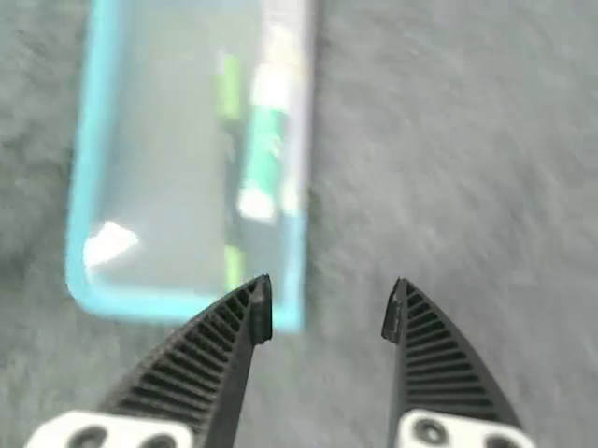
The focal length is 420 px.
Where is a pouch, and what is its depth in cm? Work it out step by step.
Position in the image: (168, 188)
Endpoints: (74, 157), (308, 166)
Size in pixels = sqrt((308 - 74)^2 + (166 - 157)^2) = 234 px
Physical size ≈ 13.8 cm
Distance = focal length * physical size / size in pixels = 420 * 13.8 / 234 = 24.8 cm
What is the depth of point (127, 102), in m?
0.255
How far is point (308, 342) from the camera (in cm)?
25.0
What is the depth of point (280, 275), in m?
0.253
